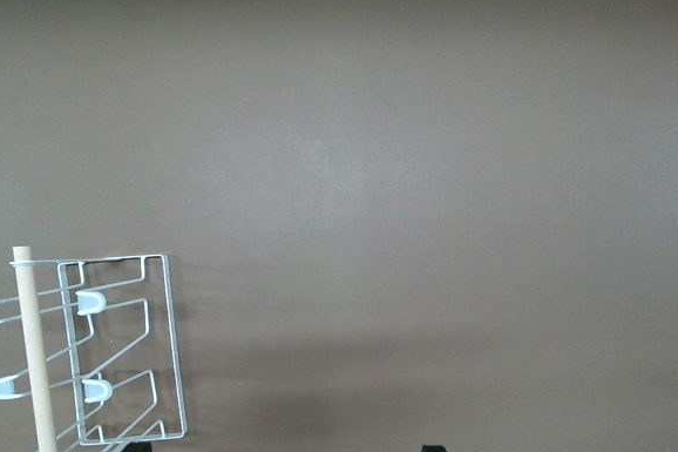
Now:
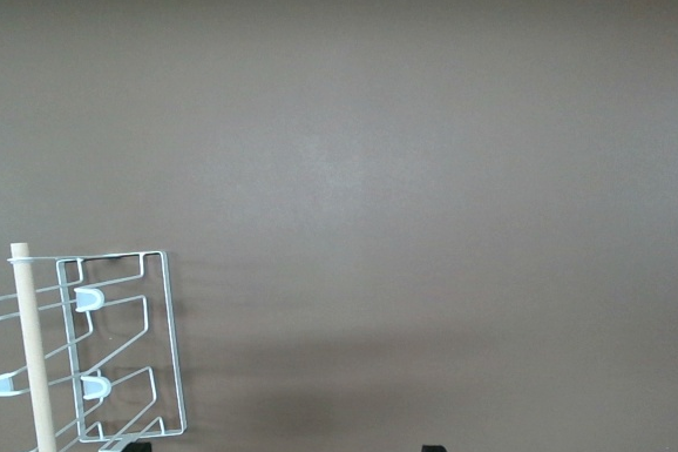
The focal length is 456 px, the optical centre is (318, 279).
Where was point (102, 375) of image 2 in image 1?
[103, 378]
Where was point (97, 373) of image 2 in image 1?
[98, 377]
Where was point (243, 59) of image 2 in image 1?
[245, 63]
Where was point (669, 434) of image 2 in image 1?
[669, 439]
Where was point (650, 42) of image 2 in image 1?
[650, 48]
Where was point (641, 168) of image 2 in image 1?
[641, 173]
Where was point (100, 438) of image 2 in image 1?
[100, 441]
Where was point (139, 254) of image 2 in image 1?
[140, 257]
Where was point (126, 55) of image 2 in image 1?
[128, 59]
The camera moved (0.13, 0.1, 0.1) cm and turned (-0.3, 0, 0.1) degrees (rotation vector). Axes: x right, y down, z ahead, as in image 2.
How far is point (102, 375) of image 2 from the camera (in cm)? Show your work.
Match in image 1: (103, 378)
Lens distortion: small
Corrected for the turn = (103, 378) rotated by (0.3, 0, -0.1) degrees = (103, 376)
Parallax in x = 103 − 102 = 1 px, too small to triangulate
Depth ≈ 56.4 cm
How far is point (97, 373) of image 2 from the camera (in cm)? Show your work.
Match in image 1: (98, 377)
Lens distortion: small
Corrected for the turn = (98, 377) rotated by (0.3, 0, -0.1) degrees = (98, 375)
Parallax in y = 375 − 373 = 2 px, too small to triangulate
Depth ≈ 56.1 cm
